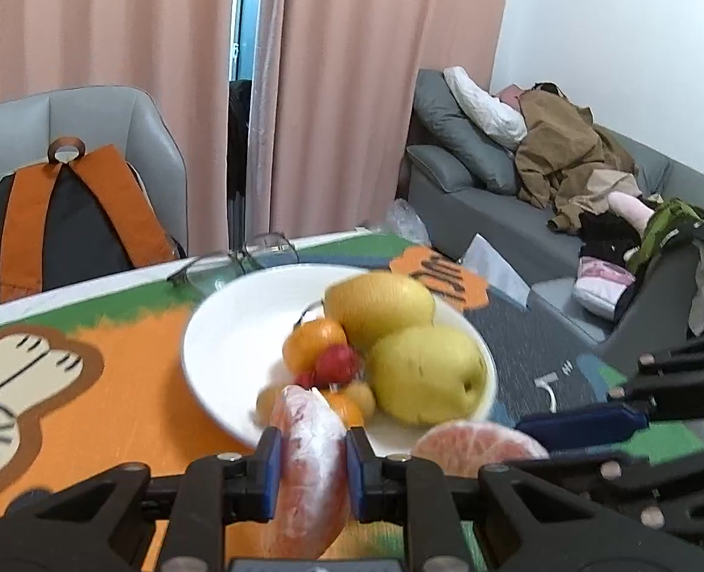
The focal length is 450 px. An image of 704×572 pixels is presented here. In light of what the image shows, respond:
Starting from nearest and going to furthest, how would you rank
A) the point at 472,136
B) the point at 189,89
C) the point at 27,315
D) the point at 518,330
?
1. the point at 27,315
2. the point at 518,330
3. the point at 189,89
4. the point at 472,136

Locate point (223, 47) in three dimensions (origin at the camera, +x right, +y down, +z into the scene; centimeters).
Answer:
(-39.3, -78.3, 125.1)

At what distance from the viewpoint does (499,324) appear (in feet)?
1.33

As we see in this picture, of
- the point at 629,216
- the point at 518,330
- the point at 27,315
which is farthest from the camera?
the point at 629,216

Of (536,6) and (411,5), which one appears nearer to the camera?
(411,5)

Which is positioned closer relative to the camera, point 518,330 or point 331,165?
point 518,330

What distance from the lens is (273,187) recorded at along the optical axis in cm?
166.8

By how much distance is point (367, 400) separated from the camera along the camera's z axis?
253 millimetres

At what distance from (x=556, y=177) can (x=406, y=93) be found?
785 mm

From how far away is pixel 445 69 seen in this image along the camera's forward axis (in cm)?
203.6

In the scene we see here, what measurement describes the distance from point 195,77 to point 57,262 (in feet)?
3.38

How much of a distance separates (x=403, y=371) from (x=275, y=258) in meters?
0.23

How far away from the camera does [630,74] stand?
176.4cm

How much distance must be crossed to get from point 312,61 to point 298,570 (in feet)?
5.55

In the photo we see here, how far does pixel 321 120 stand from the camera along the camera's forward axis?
1.66 metres

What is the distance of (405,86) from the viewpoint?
187.3 cm

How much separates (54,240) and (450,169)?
1734mm

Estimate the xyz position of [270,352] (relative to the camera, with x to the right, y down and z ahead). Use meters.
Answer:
(-0.057, 0.047, 0.308)

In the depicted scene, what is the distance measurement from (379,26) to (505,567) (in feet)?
6.29

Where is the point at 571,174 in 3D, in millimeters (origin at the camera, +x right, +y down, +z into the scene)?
(999, -523, 1818)

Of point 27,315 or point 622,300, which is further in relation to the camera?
point 622,300

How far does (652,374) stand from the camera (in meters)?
0.16

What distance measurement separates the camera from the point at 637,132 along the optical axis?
6.047 feet
